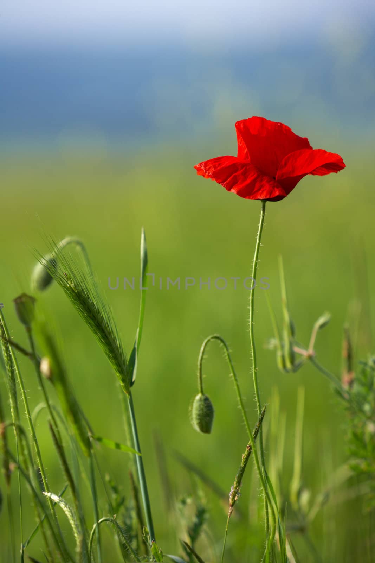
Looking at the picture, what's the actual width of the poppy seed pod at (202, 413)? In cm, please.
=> Just about 1.1 centimetres.
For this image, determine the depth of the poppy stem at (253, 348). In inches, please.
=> Depth: 13.2 inches.
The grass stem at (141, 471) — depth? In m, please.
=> The grass stem at (141, 471) sits about 0.343 metres away.
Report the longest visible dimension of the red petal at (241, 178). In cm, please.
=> Around 4.1 centimetres long.
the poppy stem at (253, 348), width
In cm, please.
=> 0.2 centimetres wide.
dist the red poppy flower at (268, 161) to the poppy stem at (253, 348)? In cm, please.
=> Looks like 8.8 centimetres.
